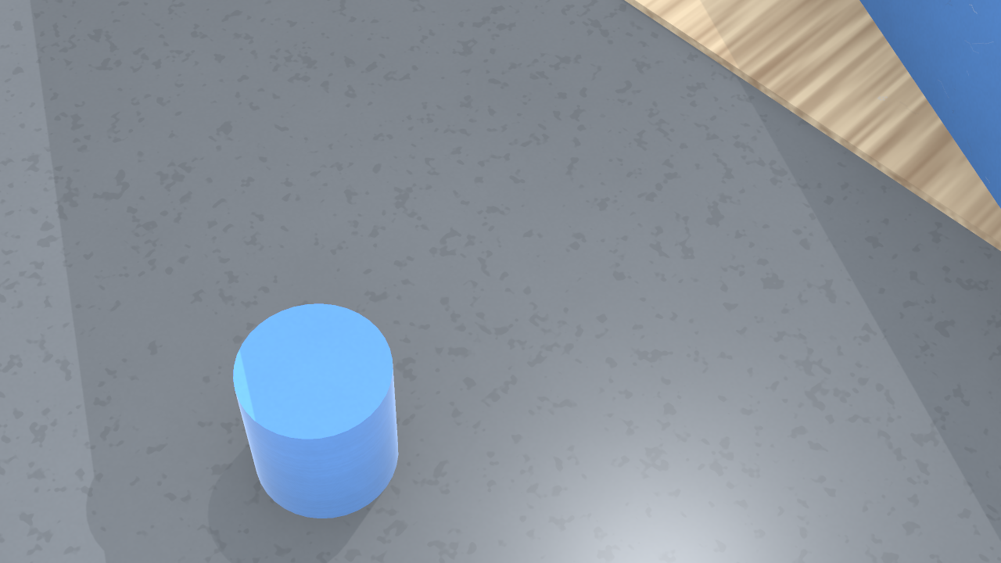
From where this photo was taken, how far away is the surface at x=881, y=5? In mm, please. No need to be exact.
275

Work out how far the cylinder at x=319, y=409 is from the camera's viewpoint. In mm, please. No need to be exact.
189

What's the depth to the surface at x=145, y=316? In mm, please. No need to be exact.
230

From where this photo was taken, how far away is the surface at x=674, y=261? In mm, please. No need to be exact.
242

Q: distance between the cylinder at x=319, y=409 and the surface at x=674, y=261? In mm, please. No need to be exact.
83

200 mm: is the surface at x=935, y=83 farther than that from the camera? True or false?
true

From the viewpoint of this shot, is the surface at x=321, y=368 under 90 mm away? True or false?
false

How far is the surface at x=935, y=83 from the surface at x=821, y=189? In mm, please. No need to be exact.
35

